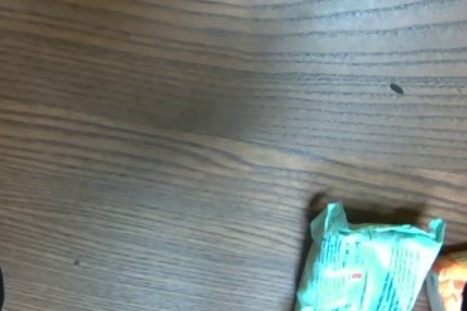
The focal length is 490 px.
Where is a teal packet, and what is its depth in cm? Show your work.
Location: (370, 259)
Endpoints: (299, 287), (411, 305)
Apparent size = sqrt((411 - 299)**2 + (305 - 287)**2) = 113 px
Physical size ~ 6.3 cm
Distance = focal length * physical size / apparent size = 490 * 6.3 / 113 = 27.3 cm
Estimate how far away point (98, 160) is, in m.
0.287
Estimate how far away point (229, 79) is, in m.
0.275
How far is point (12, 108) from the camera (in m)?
0.280
